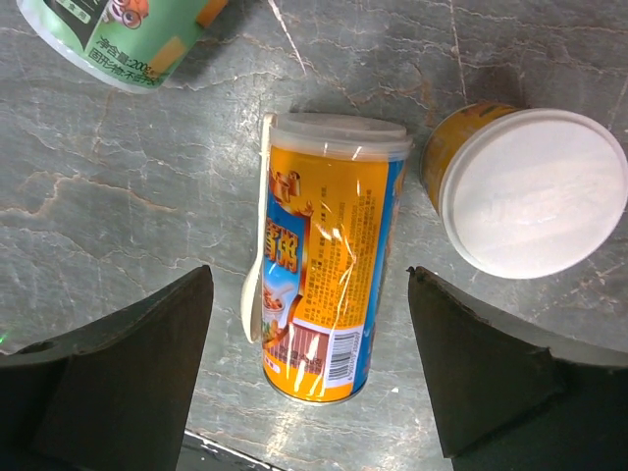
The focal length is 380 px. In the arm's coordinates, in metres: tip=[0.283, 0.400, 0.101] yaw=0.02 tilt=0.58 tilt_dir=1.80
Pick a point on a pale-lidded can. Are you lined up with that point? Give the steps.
Pale-lidded can: at (337, 167)
Spot straight below the gripper: (316, 256)
Offset right in the image ≈ 0.008 m
Offset up in the image ≈ 0.041 m
Image right, in the arm's axes = (cos(yaw), sin(yaw)) = (cos(0.02), sin(0.02)) = (1.000, 0.020)
Image up, in the arm's axes = (-sin(yaw), cos(yaw)) = (-0.020, 1.000)
Move = offset right * image right + offset up * image up = 0.008 * (1.000, 0.020) + 0.041 * (-0.020, 1.000) = (0.007, 0.041) m
New position = tip + move = (0.283, 0.400) + (0.007, 0.041) = (0.290, 0.441) m
Length of the move = sqrt(0.007^2 + 0.041^2) = 0.042 m
Lined up (within 0.02 m)? 0.042 >= 0.02, so no
